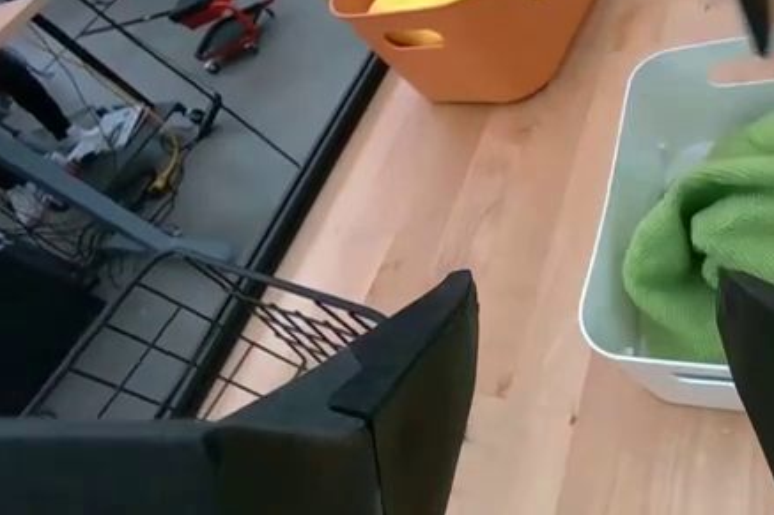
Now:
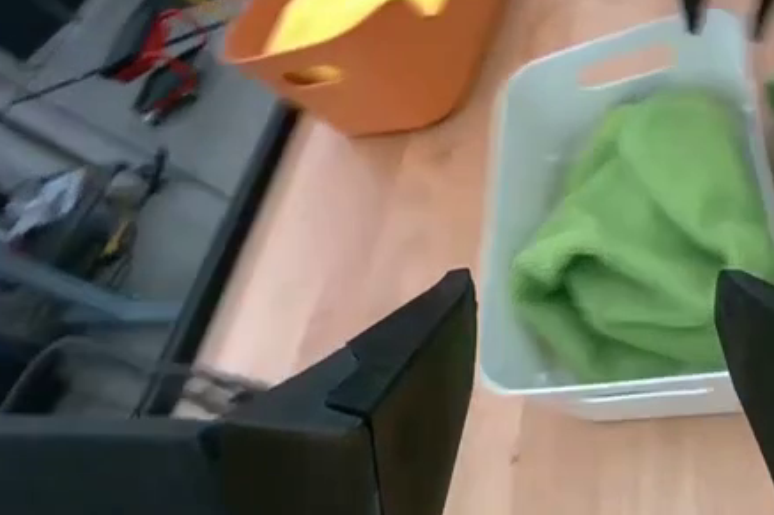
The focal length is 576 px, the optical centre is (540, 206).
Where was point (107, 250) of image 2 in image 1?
[155, 185]
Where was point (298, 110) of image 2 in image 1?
[385, 71]
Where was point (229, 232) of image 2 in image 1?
[308, 177]
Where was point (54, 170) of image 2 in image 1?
[113, 103]
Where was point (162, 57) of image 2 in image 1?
[229, 8]
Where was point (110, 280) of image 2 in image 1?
[154, 215]
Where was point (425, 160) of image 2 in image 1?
[507, 133]
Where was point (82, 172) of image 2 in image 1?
[139, 109]
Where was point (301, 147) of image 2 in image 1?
[382, 106]
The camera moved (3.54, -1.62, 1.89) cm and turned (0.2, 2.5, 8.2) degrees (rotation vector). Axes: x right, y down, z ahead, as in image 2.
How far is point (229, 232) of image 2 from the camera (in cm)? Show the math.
In image 1: (308, 177)
Lens distortion: small
With the camera's turn undone = (308, 177) rotated by (-0.2, -2.5, -8.2) degrees = (277, 214)
Shift in x = 277 - 229 = 48 px
Pixels from centre = 277 - 540 = -263 px
Depth = (focal length · move right - pixels from centre · move ahead) / shift = (576 · 3.54 - (-263) · 1.89) / 48 = (2039.04 - (-497.07)) / 48 = 2536.11 / 48 = 52.8 cm
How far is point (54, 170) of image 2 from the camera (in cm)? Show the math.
In image 1: (113, 103)
Lens distortion: too large to triangulate
Depth by eye ≈ 311.7 cm
